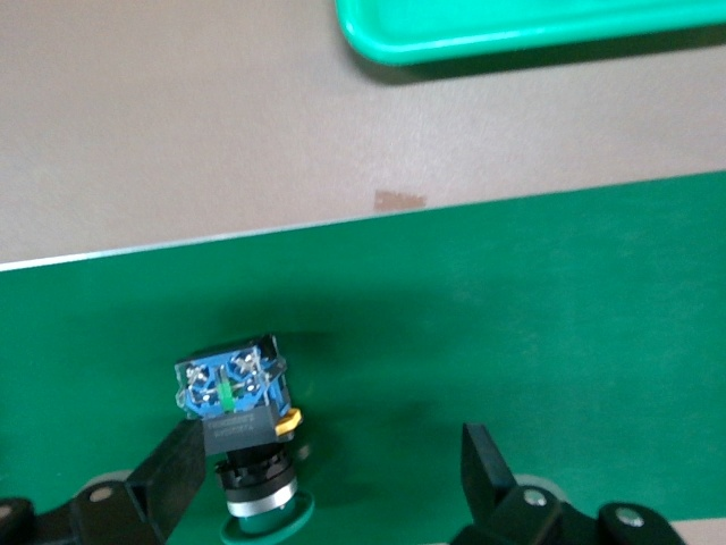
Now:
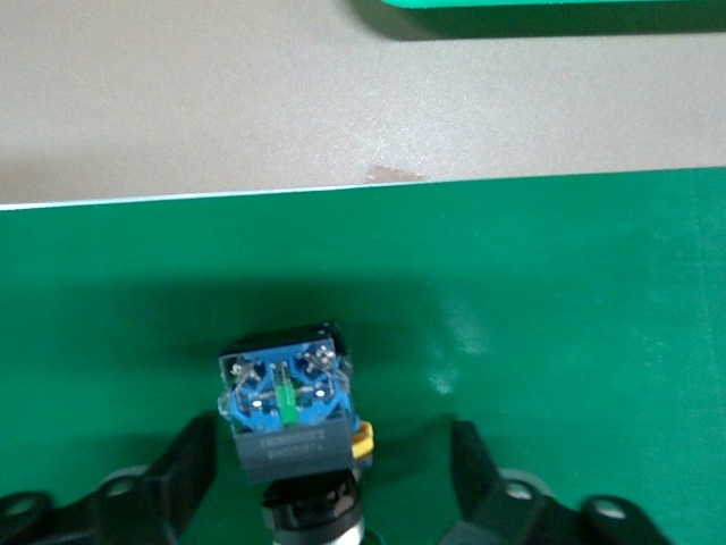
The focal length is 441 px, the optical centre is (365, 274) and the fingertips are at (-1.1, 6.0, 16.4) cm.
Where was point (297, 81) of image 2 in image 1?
[313, 126]
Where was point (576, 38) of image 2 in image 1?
[551, 69]
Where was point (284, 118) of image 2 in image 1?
[304, 158]
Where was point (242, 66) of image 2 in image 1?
[267, 119]
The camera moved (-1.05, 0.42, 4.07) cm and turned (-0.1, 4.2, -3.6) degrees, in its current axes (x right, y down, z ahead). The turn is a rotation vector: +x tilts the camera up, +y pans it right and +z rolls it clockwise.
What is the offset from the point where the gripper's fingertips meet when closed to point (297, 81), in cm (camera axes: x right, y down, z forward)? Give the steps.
In image 1: (313, 126)
Lens distortion: small
With the camera's turn undone = (313, 126) rotated by (0.1, -4.2, 3.6) degrees = (289, 120)
Parallax in y = 120 - 81 = 39 px
Pixels from centre = 120 - 274 = -154 px
Depth = (focal length * move down - pixels from centre * move ahead) / parallax = (441 * 0.42 - (-154) * 4.07) / 39 = (185.22 - (-626.78)) / 39 = 812 / 39 = 20.8 cm
Right of the camera = (x - centre x) * depth / focal length = (297 - 365) * 20.8 / 441 = -3.2 cm
Down from the camera = (y - centre y) * depth / focal length = (81 - 274) * 20.8 / 441 = -9.1 cm
From the fingertips = (right, down, depth) - fingertips = (-3.2, -9.1, 20.8) - (-1.1, 6.0, 16.4) = (-2.1, -15.1, 4.4) cm
Between the fingers? no
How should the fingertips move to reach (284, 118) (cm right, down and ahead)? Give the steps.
In image 1: (304, 158)
Lens distortion: small
With the camera's turn undone = (304, 158) rotated by (0.1, -4.2, 3.6) degrees = (278, 151)
Parallax in y = 151 - 118 = 33 px
Pixels from centre = 151 - 274 = -123 px
Depth = (focal length * move down - pixels from centre * move ahead) / parallax = (441 * 0.42 - (-123) * 4.07) / 33 = (185.22 - (-500.61)) / 33 = 685.83 / 33 = 20.8 cm
Right of the camera = (x - centre x) * depth / focal length = (284 - 365) * 20.8 / 441 = -3.8 cm
Down from the camera = (y - centre y) * depth / focal length = (118 - 274) * 20.8 / 441 = -7.4 cm
From the fingertips = (right, down, depth) - fingertips = (-3.8, -7.4, 20.8) - (-1.1, 6.0, 16.4) = (-2.7, -13.4, 4.4) cm
Between the fingers? no
